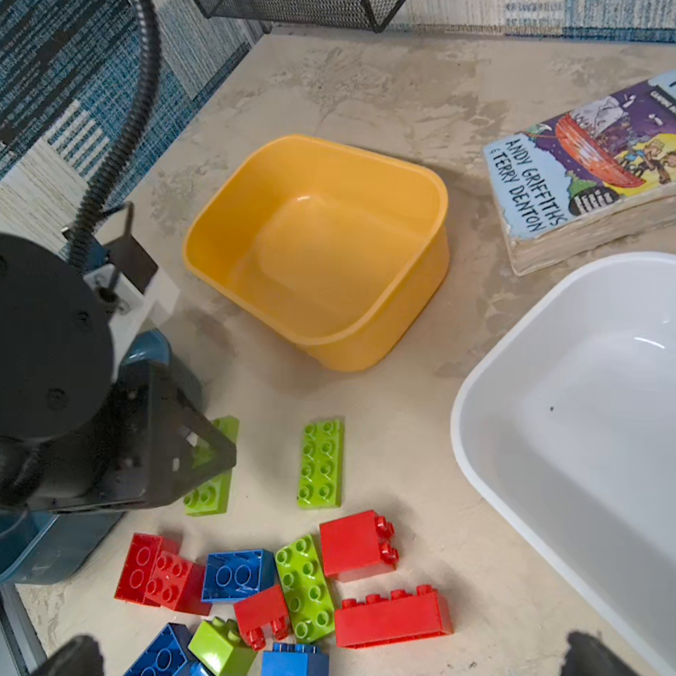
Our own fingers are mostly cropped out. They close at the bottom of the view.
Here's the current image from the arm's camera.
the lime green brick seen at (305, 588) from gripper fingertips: 245mm
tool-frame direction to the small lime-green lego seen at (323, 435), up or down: down
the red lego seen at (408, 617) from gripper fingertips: 198mm
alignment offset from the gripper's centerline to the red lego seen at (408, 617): right: 42mm / down: 140mm
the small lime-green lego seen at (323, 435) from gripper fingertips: 289mm
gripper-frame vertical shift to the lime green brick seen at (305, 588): down: 167mm
